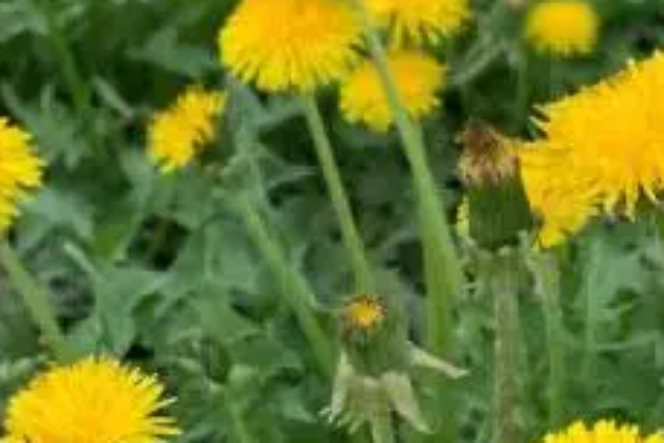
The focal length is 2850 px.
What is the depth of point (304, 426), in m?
0.660
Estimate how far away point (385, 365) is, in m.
0.502
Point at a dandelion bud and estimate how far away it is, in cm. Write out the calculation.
Pixel: (493, 187)
Edges: (481, 123), (502, 249)
Span in pixels = sqrt((502 - 481)^2 + (249 - 123)^2) = 128 px
Real span ≈ 2.3 cm
Distance from the camera = focal length * real span / span in pixels = 2850 * 2.3 / 128 = 51.2 cm
